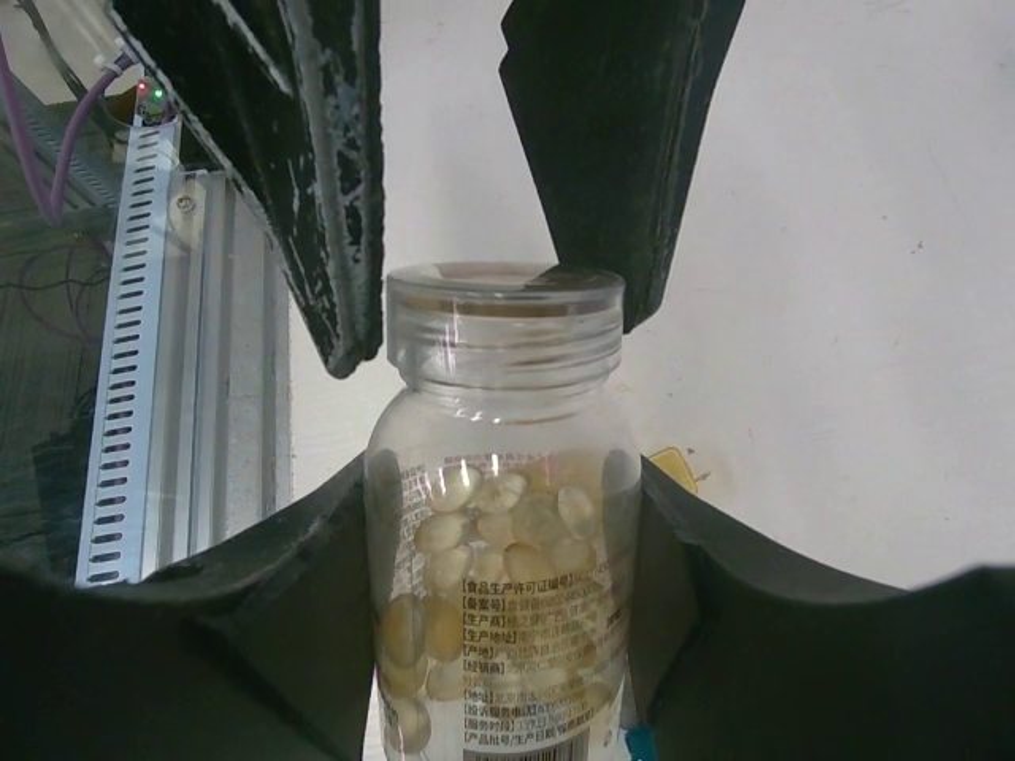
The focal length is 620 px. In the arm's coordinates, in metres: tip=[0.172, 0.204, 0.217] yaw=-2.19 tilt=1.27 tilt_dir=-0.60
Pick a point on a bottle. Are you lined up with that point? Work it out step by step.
Bottle: at (505, 466)
Where the gripper would land if lowered vertically: (504, 458)
Offset right in the picture ≈ 0.004 m
Offset up in the picture ≈ -0.016 m
Picture right, in the arm's axes = (cos(yaw), sin(yaw)) = (cos(-2.19), sin(-2.19)) = (-0.580, -0.814)
Picture up, in the arm's axes = (-sin(yaw), cos(yaw)) = (0.814, -0.580)
Move = offset right * picture right + offset up * picture up = 0.004 * (-0.580, -0.814) + (-0.016) * (0.814, -0.580) = (-0.015, 0.006) m
Goal = tip + move = (0.172, 0.204) + (-0.015, 0.006) = (0.157, 0.210) m
Distance to move = sqrt((-0.015)^2 + 0.006^2) = 0.016 m
Lined up (within 0.02 m)? 0.016 < 0.02, so yes
